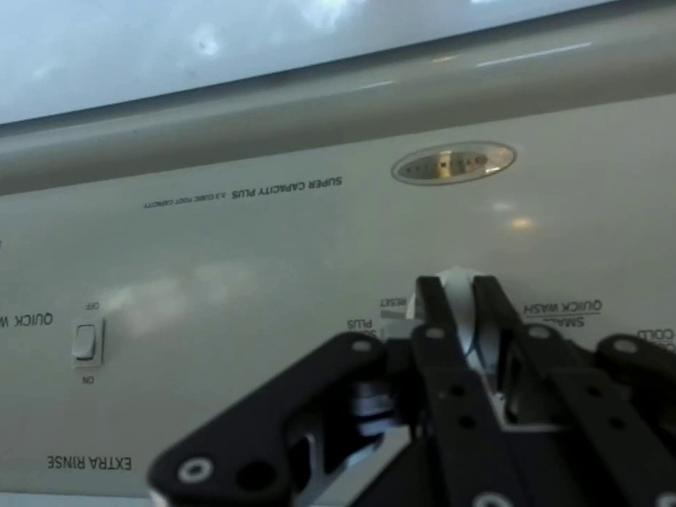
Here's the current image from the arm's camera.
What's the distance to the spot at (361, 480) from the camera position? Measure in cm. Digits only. 18.2
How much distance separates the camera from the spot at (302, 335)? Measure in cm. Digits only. 20.6
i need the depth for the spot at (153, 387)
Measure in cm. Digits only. 22.3
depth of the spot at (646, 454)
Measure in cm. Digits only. 7.7
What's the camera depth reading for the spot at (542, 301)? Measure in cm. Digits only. 17.9
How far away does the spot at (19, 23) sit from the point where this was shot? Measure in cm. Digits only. 23.7
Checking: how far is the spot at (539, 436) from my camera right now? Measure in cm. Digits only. 9.3
